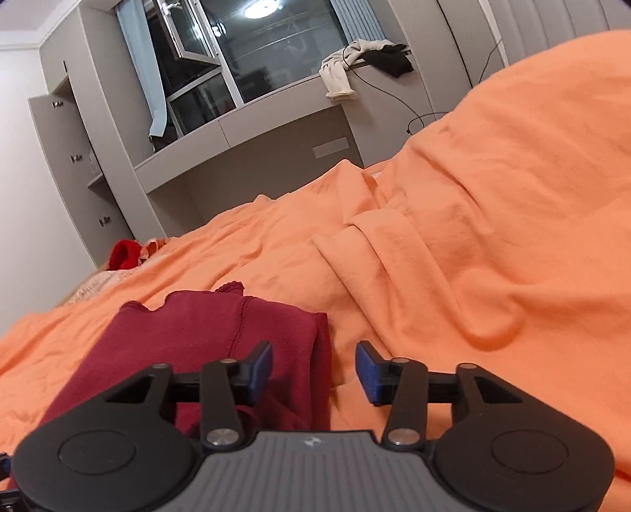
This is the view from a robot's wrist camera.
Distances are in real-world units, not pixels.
**If I drew a straight line from pixel (67, 134) to pixel (50, 291), how long would it be?**
Straight-line distance, pixel (67, 134) to pixel (50, 291): 1.24 m.

**Is pixel (140, 115) more remote from the camera than pixel (249, 128)? Write 1 for yes and 0 for no.**
1

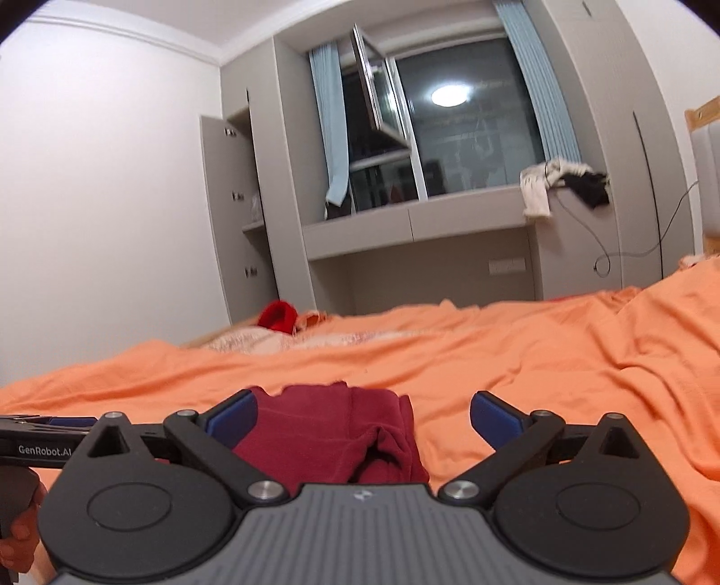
**If I drew a straight line from pixel (206, 60) to pixel (458, 167), how long would it be?**
Straight-line distance, pixel (206, 60) to pixel (458, 167): 2.23 m.

**Is pixel (494, 154) more remote from the camera than pixel (591, 313)? Write 1 for yes and 0 for no.**
1

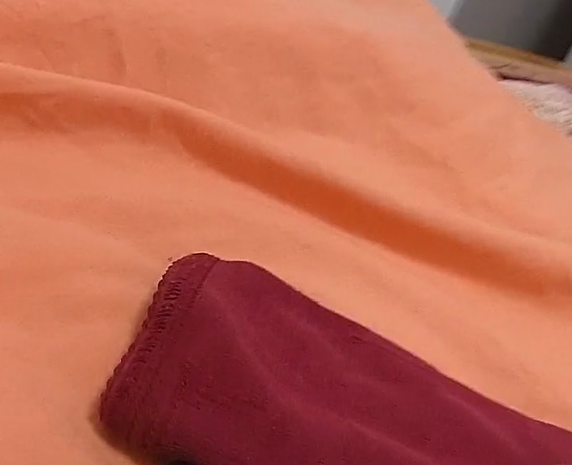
**If I drew a straight line from pixel (180, 316) to pixel (229, 139), how long would it be?**
Straight-line distance, pixel (180, 316) to pixel (229, 139): 0.12 m.

**Is pixel (402, 286) more remote from the camera than pixel (24, 432)? Write 1 for yes and 0 for no.**
1

